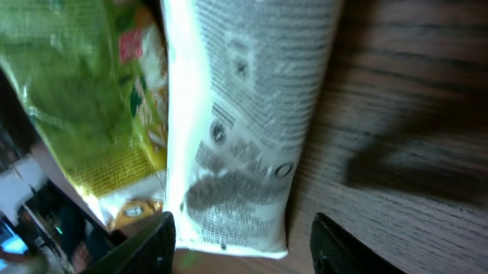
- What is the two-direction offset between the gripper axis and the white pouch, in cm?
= left: 0.7, then up: 5.1
